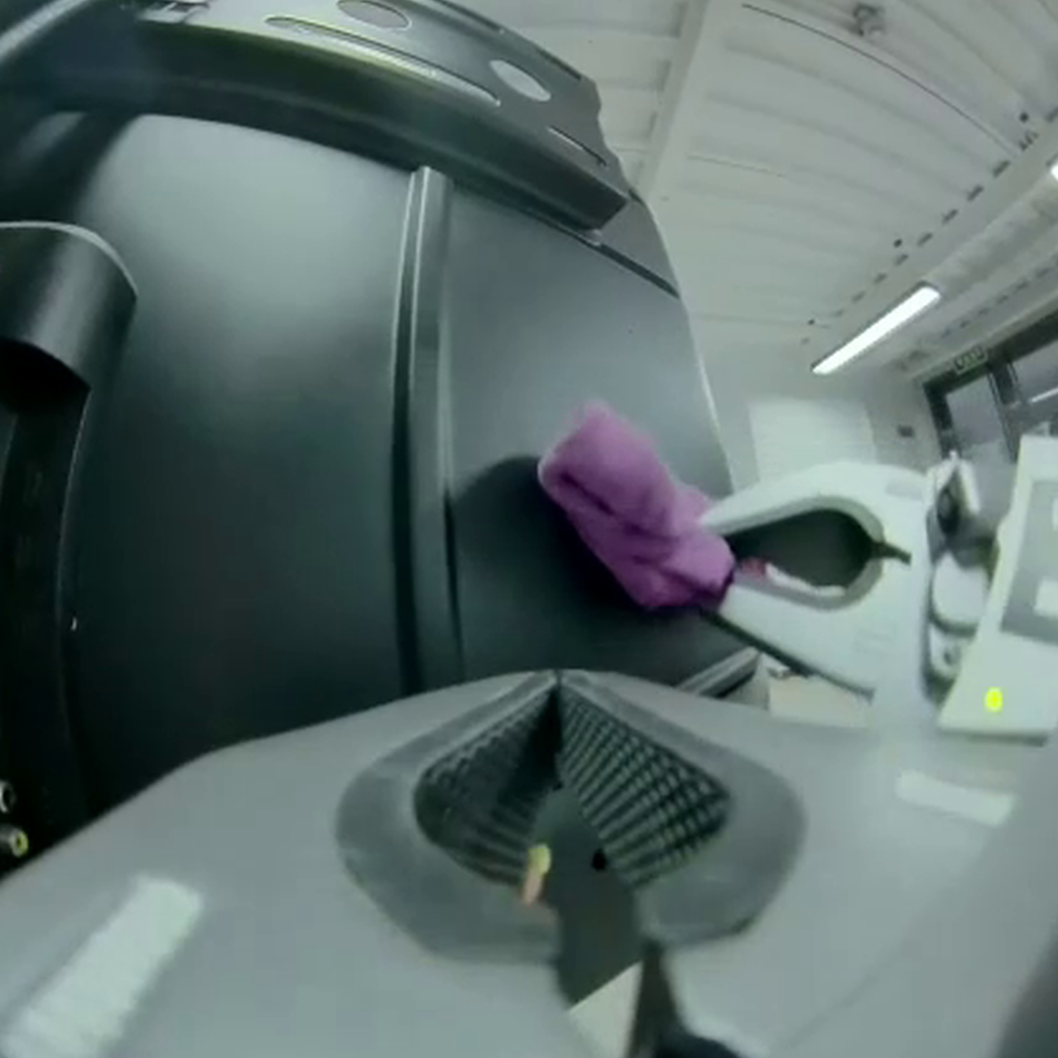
depth reading for the cloth	14.7 cm
the cloth aperture needed	5.0 cm
